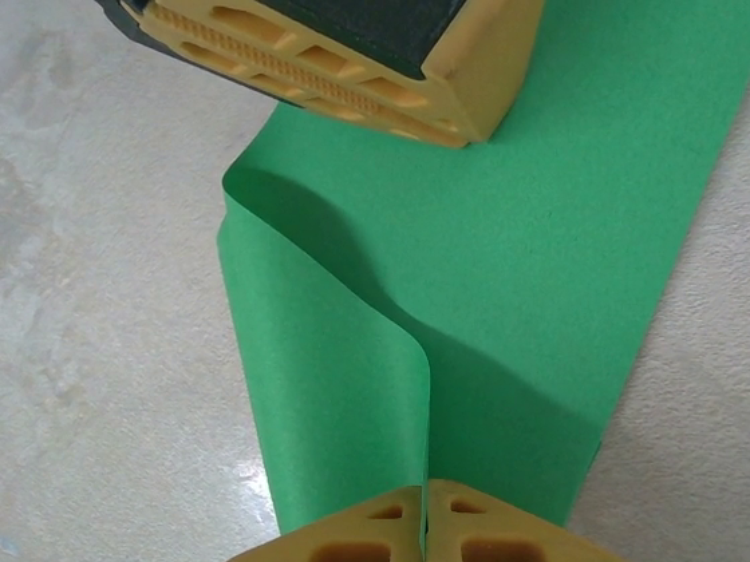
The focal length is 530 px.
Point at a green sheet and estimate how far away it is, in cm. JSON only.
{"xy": [457, 300], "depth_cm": 10.5}
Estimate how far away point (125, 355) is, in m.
0.133
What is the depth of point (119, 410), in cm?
13.1
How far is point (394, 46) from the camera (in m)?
0.066
